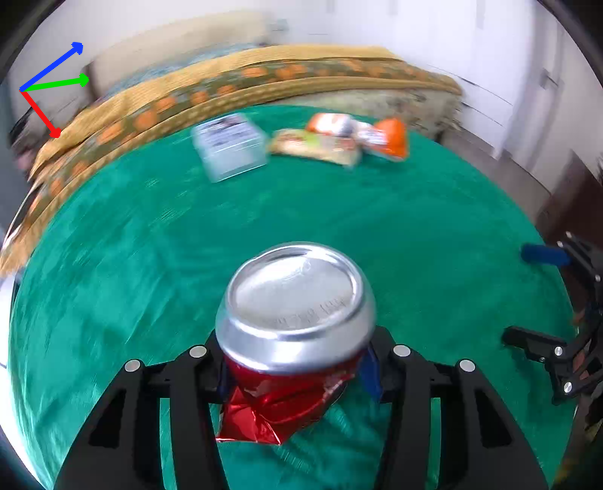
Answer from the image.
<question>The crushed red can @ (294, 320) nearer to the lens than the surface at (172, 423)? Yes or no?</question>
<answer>No</answer>
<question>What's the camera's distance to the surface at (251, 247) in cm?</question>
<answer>Roughly 15.4 cm from the viewpoint.</answer>
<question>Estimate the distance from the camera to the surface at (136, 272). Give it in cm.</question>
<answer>Close to 14.1 cm.</answer>
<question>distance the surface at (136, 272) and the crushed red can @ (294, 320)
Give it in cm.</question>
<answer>They're about 13.8 cm apart.</answer>
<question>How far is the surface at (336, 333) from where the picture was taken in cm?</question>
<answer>Maybe 7.4 cm.</answer>
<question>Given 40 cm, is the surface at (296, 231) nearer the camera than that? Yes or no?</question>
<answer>Yes</answer>
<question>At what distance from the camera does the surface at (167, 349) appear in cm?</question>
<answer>It's about 10.9 cm away.</answer>
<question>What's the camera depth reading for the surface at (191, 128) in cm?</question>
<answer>About 28.9 cm.</answer>
